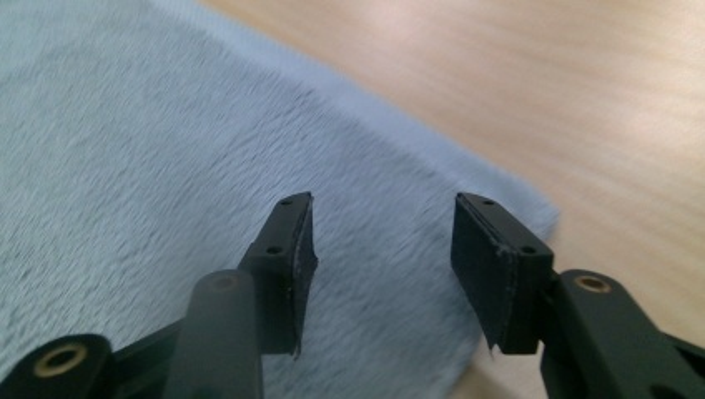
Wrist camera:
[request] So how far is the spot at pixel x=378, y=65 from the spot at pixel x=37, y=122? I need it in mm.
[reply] 160 mm
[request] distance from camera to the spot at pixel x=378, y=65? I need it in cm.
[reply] 16.7 cm
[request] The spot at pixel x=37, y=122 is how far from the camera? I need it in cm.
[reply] 16.6 cm
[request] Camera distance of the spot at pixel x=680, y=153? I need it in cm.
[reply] 13.3 cm
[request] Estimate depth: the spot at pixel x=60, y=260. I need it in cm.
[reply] 12.0 cm
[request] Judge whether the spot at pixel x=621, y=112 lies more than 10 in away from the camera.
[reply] no
